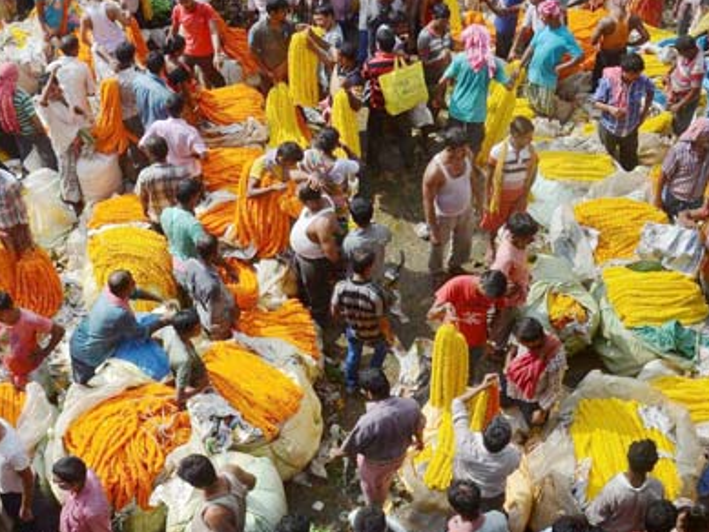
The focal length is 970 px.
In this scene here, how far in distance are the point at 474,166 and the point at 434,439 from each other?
2.76m

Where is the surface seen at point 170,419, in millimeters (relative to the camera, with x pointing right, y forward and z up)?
(-1182, 6165, -990)

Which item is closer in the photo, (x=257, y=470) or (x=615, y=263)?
(x=257, y=470)

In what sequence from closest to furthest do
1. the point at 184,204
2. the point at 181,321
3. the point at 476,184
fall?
the point at 181,321 → the point at 184,204 → the point at 476,184

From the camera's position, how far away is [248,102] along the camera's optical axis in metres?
9.16

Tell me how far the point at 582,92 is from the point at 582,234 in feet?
7.91

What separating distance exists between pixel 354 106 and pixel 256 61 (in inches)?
57.8

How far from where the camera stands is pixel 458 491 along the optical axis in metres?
5.10

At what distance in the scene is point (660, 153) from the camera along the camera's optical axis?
361 inches

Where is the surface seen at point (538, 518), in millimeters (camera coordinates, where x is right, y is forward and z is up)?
(1126, 6158, -1555)

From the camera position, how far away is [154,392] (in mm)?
6339

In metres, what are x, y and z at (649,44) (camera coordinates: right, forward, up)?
(3.12, 10.57, 2.36)

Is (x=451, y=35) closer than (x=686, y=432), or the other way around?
(x=686, y=432)

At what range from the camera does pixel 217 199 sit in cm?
817

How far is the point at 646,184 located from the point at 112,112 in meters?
4.69

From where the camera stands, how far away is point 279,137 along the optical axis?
28.5ft

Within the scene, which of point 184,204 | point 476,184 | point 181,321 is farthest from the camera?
point 476,184

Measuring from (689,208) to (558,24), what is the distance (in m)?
2.21

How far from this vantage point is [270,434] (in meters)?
6.31

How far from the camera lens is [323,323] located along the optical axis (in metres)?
7.70

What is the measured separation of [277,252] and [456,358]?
1962 millimetres

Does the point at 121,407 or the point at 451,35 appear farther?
the point at 451,35

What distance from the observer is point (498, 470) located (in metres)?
5.62
